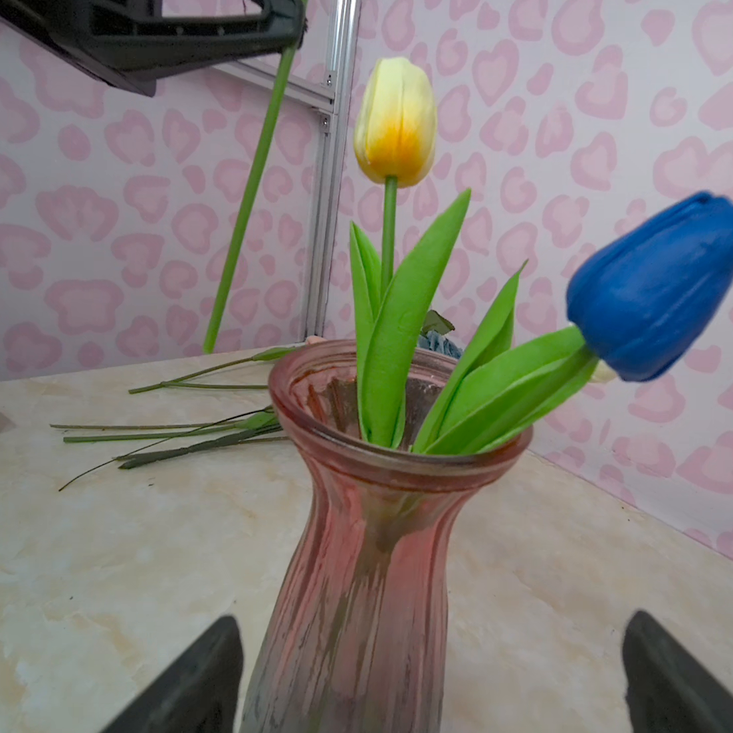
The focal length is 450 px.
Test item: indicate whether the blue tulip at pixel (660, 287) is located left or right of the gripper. right
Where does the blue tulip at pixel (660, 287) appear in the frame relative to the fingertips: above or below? Above
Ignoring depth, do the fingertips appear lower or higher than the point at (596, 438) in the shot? Lower
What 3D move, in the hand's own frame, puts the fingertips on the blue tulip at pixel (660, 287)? 54 millimetres right; 61 millimetres up; 37 millimetres forward
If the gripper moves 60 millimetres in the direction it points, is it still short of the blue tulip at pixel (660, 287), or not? No
